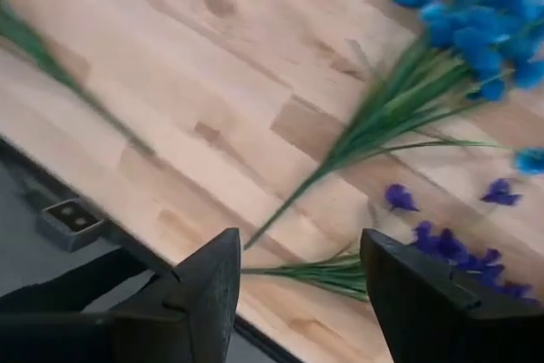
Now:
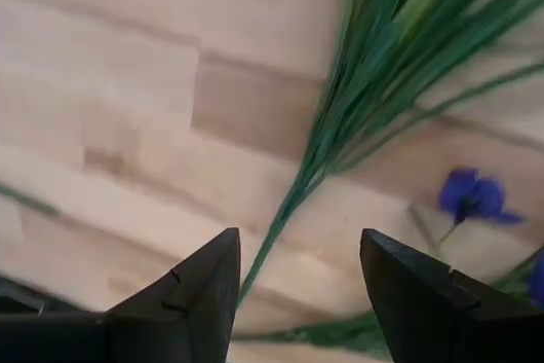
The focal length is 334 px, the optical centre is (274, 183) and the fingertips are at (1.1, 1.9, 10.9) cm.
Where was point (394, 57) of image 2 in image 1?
[380, 122]
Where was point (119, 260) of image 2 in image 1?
[178, 197]
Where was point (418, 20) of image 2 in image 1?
[395, 108]
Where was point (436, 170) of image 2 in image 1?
[385, 182]
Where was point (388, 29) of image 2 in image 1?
[381, 108]
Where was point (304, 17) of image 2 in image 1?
[345, 94]
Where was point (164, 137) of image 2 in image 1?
[251, 129]
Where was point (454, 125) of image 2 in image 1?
[396, 161]
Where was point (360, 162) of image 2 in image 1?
[350, 169]
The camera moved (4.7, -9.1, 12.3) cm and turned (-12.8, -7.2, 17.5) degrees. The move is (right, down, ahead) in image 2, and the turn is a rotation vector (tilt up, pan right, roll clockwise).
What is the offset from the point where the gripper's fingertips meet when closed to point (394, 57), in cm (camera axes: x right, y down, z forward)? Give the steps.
Same point in image 1: (380, 122)
Lens distortion: small
With the camera's turn undone = (380, 122) rotated by (12.8, 7.2, -17.5) degrees = (400, -5)
Parallax in y = -5 - 57 = -62 px
Pixels from centre = -5 - 183 = -188 px
Depth = (focal length * move down - pixels from centre * move ahead) / parallax = (334 * (-9.1) - (-188) * 12.3) / (-62) = (-3039.4 - (-2312.4)) / (-62) = -727 / (-62) = 11.7 cm
Right of the camera = (x - centre x) * depth / focal length = (394 - 274) * 11.7 / 334 = 4.2 cm
Down from the camera = (y - centre y) * depth / focal length = (57 - 183) * 11.7 / 334 = -4.4 cm
From the fingertips = (right, down, depth) - fingertips = (4.2, -4.4, 11.7) - (1.1, 1.9, 10.9) = (3.1, -6.3, 0.8) cm
Would the fingertips close on that exact spot? no
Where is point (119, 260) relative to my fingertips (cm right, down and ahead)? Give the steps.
Same point in image 1: (178, 197)
Lens distortion: small
With the camera's turn undone = (178, 197) rotated by (12.8, 7.2, -17.5) degrees = (218, 145)
Parallax in y = 145 - 260 = -115 px
Pixels from centre = 145 - 183 = -38 px
Depth = (focal length * move down - pixels from centre * move ahead) / parallax = (334 * (-9.1) - (-38) * 12.3) / (-115) = (-3039.4 - (-467.4)) / (-115) = -2572 / (-115) = 22.4 cm
Right of the camera: about -10.5 cm
Down from the camera: about 5.2 cm
From the fingertips = (right, down, depth) - fingertips = (-10.5, 5.2, 22.4) - (1.1, 1.9, 10.9) = (-11.6, 3.3, 11.5) cm
Would the fingertips close on that exact spot? no
